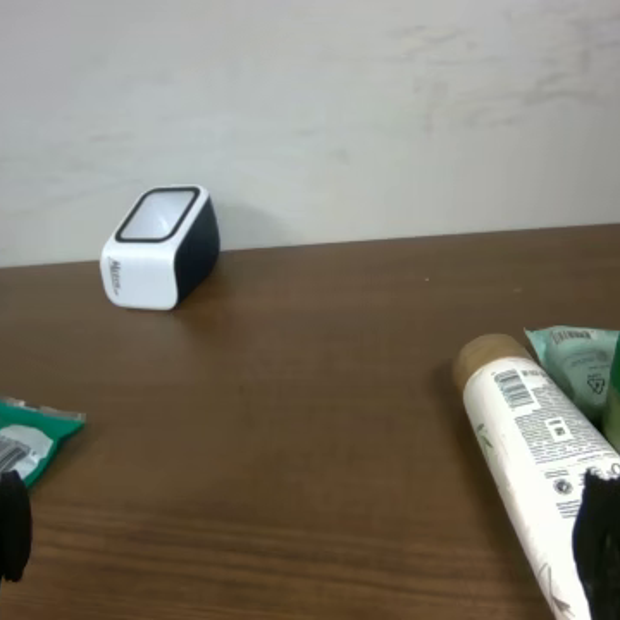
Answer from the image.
Q: How long is a straight line from the fingertips to the barcode located at (510, 386) (cm)? Roughly is fine. Number only.
A: 24
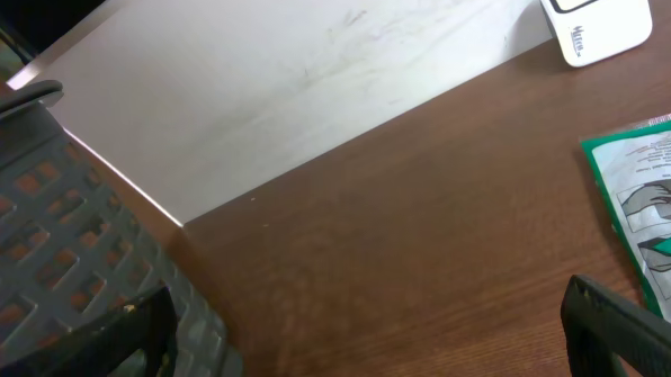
Q: How long is a straight line from the fingertips to the packet located at (655, 161) (cm)? Roughly is fine. Number only.
A: 28
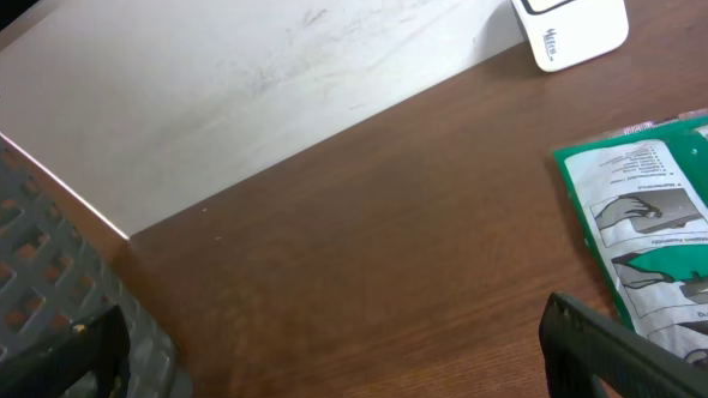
Q: How long is a straight line from the fingertips to the packet located at (634, 174) (cm)? Roughly is fine. Number only.
A: 27
